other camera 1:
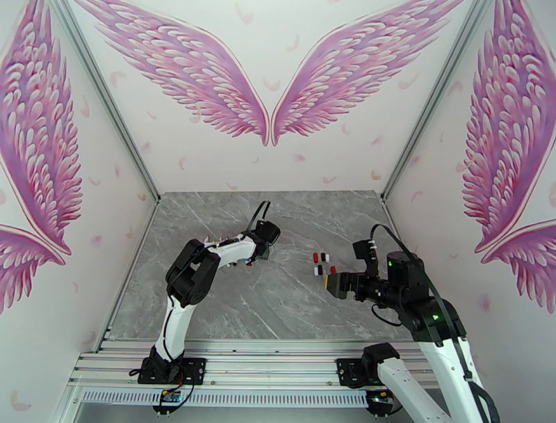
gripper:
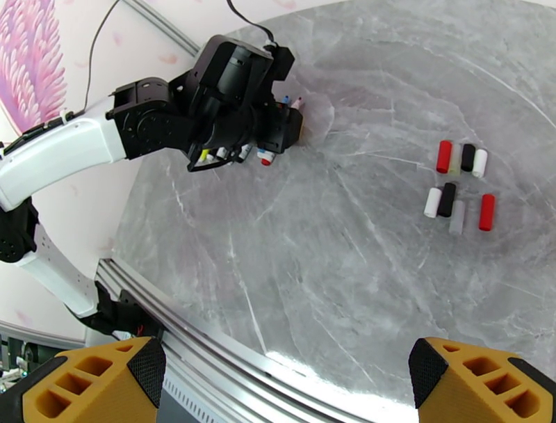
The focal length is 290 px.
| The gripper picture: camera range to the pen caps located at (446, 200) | 29 cm |
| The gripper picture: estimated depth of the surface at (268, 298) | 39 cm |
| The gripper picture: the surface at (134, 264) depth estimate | 60 cm |
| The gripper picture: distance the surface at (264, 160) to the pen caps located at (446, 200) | 28 cm |
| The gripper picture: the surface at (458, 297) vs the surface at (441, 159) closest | the surface at (458, 297) |
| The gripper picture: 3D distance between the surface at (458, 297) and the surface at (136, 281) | 61 cm |
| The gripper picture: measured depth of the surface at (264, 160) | 46 cm |
